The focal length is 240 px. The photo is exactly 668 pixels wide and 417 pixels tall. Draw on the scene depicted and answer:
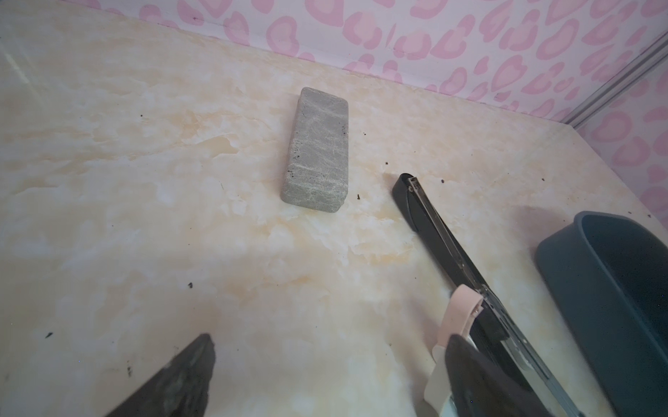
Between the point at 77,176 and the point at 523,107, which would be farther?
the point at 523,107

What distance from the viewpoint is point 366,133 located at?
365 millimetres

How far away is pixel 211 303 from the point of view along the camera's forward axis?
0.19 metres

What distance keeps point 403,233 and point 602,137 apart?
2.403 ft

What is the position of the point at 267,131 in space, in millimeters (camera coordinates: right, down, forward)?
(-86, -91, 304)

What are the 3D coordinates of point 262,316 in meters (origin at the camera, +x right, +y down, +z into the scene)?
(-0.058, 0.082, 0.193)

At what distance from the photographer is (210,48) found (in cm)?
35.9

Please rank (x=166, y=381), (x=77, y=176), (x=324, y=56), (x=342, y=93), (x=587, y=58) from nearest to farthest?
1. (x=166, y=381)
2. (x=77, y=176)
3. (x=342, y=93)
4. (x=324, y=56)
5. (x=587, y=58)

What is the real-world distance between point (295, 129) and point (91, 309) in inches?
8.74

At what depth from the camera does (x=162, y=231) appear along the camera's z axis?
20.3cm

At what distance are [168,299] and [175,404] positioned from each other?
134mm

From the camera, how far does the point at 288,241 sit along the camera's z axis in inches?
9.21

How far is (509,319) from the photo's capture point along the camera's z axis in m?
0.23

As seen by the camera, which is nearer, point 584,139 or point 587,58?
point 587,58

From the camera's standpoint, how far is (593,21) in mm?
491

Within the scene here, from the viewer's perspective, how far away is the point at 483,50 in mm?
502

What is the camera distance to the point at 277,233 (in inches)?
9.27

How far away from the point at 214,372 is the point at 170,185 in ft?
0.53

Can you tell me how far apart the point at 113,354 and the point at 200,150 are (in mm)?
183

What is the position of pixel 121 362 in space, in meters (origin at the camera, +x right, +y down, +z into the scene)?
(-0.139, 0.094, 0.153)

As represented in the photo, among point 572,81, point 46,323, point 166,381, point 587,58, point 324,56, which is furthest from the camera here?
point 572,81

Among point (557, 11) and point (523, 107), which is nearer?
point (557, 11)

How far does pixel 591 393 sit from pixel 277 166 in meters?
0.40
